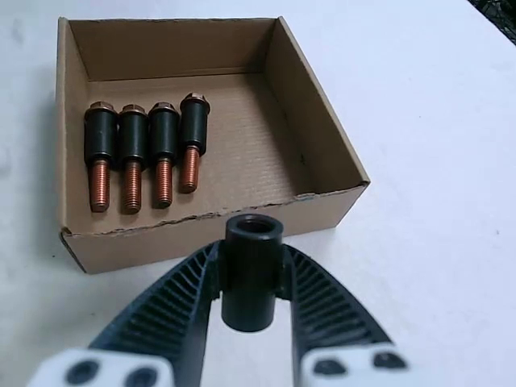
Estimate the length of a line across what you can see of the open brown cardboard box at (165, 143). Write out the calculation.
Physical span ≈ 15.0 cm
Opposite edges: (59, 146), (348, 140)
Apparent span = √((348 − 59)² + (146 − 140)²) = 289 px
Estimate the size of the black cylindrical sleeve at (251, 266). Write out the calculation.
Physical span ≈ 4.2 cm
Opposite edges: (250, 331), (253, 215)
Apparent span = √((253 − 250)² + (331 − 215)²) = 116 px
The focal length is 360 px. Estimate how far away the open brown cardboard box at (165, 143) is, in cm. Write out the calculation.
Depth = focal length × physical span / apparent span = 360 × 15.0 / 289 = 18.7 cm
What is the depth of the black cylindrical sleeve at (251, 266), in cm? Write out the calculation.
Depth = focal length × physical span / apparent span = 360 × 4.2 / 116 = 13.0 cm
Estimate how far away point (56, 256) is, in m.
0.194
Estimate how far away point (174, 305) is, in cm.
9.9
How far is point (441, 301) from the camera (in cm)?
21.6
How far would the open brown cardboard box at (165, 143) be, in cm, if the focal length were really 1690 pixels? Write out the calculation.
Depth = focal length × physical span / apparent span = 1690 × 15.0 / 289 = 87.7 cm
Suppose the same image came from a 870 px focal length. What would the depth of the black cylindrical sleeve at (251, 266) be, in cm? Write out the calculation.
Depth = focal length × physical span / apparent span = 870 × 4.2 / 116 = 31.5 cm
